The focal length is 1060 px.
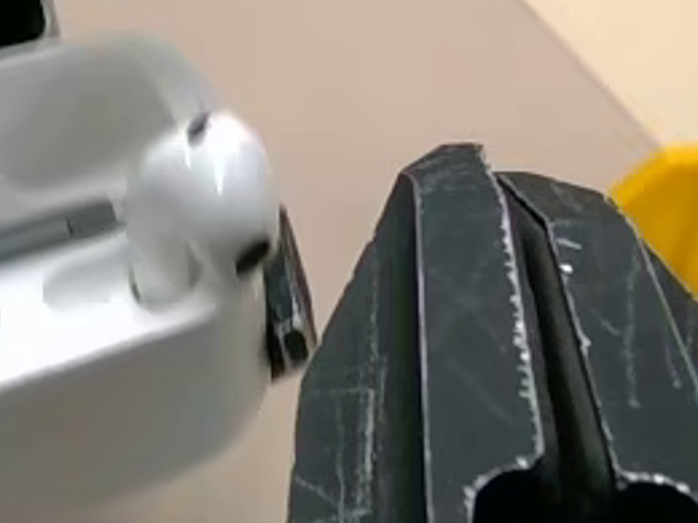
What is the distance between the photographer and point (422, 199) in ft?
0.252

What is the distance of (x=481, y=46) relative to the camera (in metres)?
0.613

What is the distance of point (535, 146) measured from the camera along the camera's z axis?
0.520 metres

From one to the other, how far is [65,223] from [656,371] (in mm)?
102

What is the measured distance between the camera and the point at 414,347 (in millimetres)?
66

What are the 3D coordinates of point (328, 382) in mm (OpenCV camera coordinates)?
(-1, 7, 67)

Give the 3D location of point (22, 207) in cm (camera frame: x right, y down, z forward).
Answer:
(-4.5, -0.8, 15.0)

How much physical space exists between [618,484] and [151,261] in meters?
0.082

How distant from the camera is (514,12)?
0.660 metres

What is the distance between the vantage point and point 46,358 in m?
0.128

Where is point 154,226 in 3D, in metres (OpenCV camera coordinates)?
(-0.023, -0.004, 0.128)

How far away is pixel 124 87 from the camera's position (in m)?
0.150

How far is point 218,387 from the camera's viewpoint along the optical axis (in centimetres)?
14.3

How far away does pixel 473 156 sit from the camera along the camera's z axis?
85mm

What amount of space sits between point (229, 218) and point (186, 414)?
3.3cm

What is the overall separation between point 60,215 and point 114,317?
24mm

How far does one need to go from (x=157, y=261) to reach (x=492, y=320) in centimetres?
7.1
